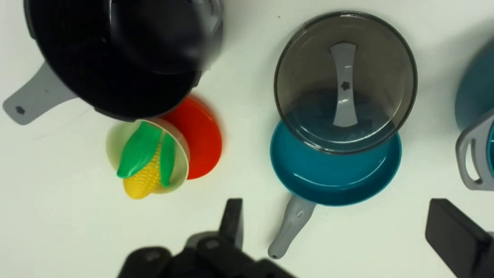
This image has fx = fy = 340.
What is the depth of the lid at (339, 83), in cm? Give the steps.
Real size ≈ 11.4 cm
Endpoints: (274, 83), (416, 83)
Apparent size = 416 − 274 = 142 px
Distance = focal length × real size ÷ apparent size = 340 × 11.4 ÷ 142 = 27.3 cm
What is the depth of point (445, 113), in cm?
29.7
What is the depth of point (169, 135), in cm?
30.9
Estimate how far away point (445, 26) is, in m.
0.262
